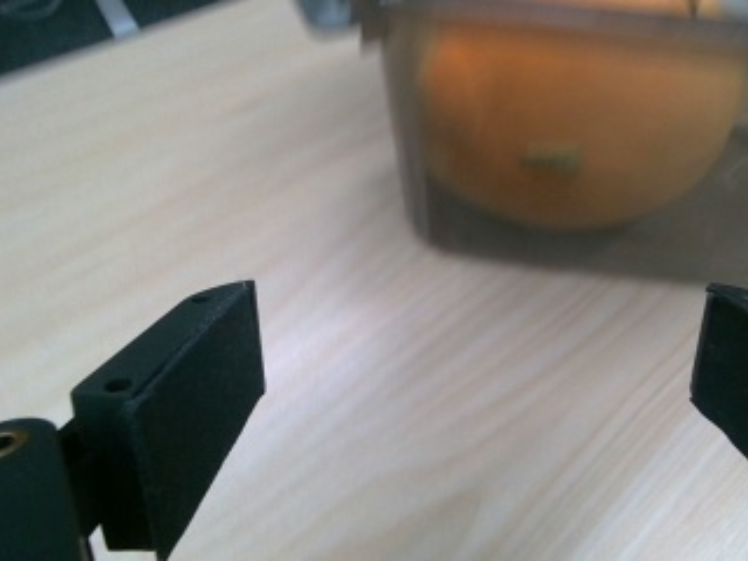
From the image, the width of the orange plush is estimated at 10 cm.
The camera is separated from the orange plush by 16 cm.
